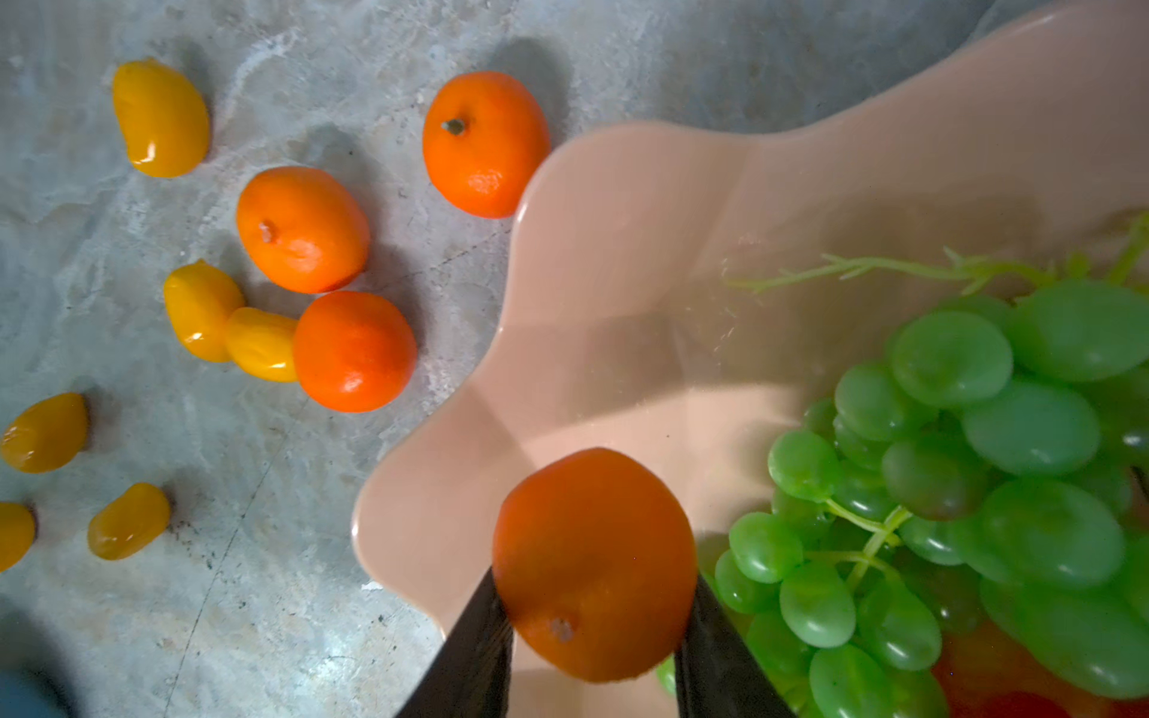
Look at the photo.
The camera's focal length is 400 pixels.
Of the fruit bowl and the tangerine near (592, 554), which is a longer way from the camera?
fruit bowl
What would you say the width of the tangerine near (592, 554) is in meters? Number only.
0.037
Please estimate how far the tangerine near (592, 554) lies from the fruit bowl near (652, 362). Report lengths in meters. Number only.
0.072
